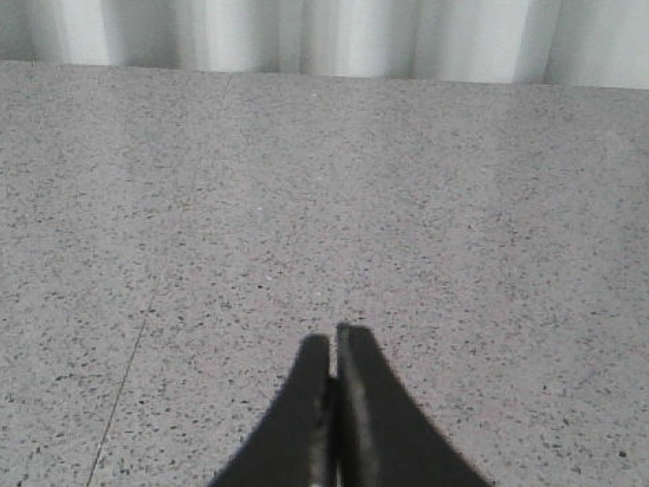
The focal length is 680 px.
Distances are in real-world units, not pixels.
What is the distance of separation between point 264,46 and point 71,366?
1.358ft

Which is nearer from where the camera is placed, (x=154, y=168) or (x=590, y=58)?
(x=154, y=168)

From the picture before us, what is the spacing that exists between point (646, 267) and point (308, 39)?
1.289ft

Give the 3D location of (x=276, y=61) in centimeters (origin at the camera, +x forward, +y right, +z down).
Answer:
(68.6, -4.9, -18.5)

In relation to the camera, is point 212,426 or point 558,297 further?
point 558,297

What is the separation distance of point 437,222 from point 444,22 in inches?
11.45

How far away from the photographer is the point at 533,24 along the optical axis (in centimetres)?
64.8

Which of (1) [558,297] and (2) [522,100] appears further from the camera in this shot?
(2) [522,100]

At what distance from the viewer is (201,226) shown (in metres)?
0.450

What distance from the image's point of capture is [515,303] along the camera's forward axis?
1.330 feet

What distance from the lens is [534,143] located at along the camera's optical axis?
56.7cm

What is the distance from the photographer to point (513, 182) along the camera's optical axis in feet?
1.688

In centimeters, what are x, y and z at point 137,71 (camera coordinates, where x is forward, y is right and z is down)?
(64.5, -17.8, -16.4)

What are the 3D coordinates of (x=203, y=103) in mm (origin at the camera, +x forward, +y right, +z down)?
(597, -107, -124)

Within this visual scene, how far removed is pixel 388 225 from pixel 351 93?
0.687ft

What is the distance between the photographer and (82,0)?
618 millimetres

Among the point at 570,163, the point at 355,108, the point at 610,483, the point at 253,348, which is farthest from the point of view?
the point at 355,108

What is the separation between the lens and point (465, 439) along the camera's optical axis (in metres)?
0.328

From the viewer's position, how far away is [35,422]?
0.325 meters

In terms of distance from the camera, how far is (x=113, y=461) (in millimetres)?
311

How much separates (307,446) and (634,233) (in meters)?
0.443

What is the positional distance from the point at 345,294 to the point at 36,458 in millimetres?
179

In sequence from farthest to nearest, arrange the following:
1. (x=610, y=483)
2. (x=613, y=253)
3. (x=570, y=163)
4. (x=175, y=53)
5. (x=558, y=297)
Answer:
(x=175, y=53) → (x=570, y=163) → (x=613, y=253) → (x=558, y=297) → (x=610, y=483)
